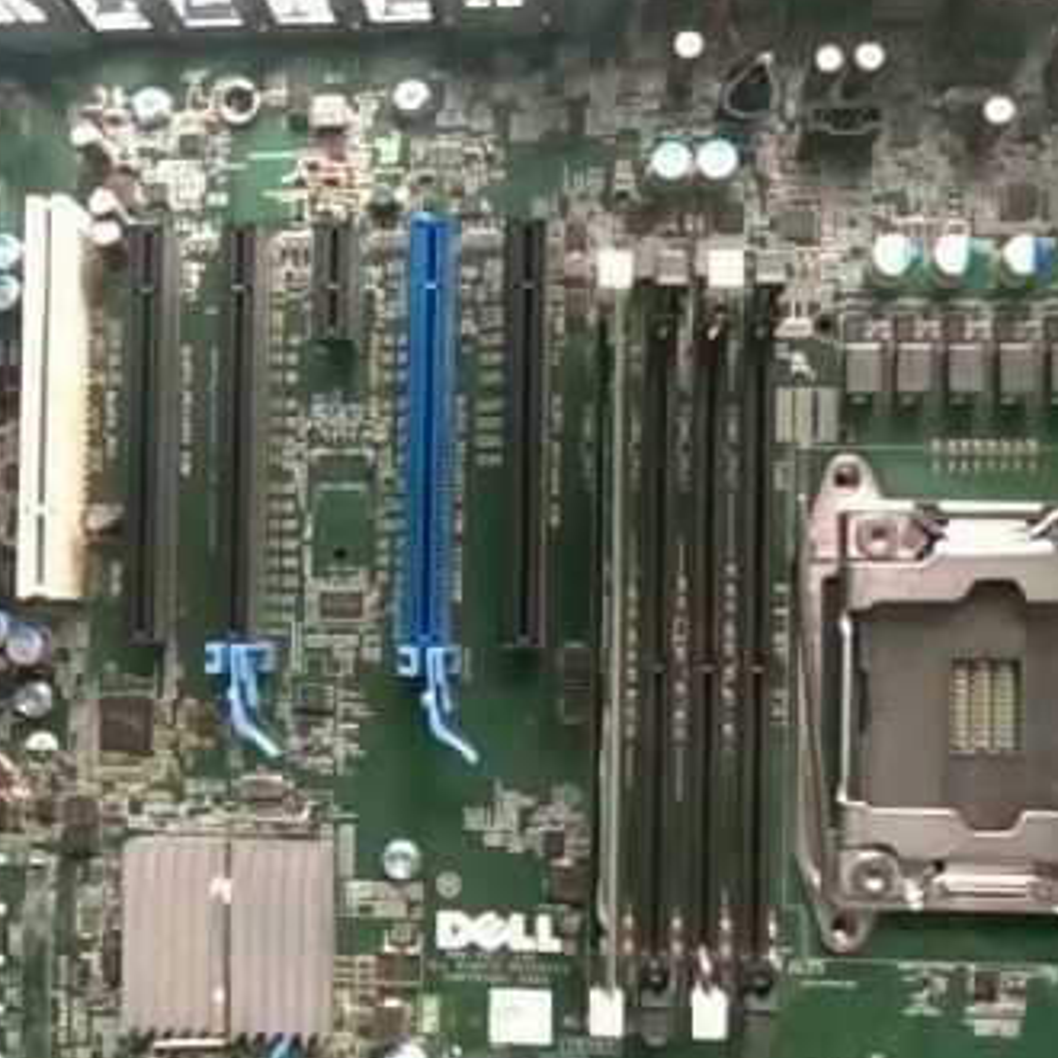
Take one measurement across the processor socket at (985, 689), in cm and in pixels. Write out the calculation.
Physical size ≈ 8.4 cm
Opposite edges: (985, 504), (985, 912)
Size in pixels = 912 - 504 = 408 px
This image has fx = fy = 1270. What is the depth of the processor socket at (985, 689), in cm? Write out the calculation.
Depth = focal length * physical size / size in pixels = 1270 * 8.4 / 408 = 26.1 cm
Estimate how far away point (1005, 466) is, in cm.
26.6
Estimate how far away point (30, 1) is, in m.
0.265
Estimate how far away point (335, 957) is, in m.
0.276
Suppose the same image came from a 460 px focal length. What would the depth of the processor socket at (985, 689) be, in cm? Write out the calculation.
Depth = focal length * physical size / size in pixels = 460 * 8.4 / 408 = 9.5 cm
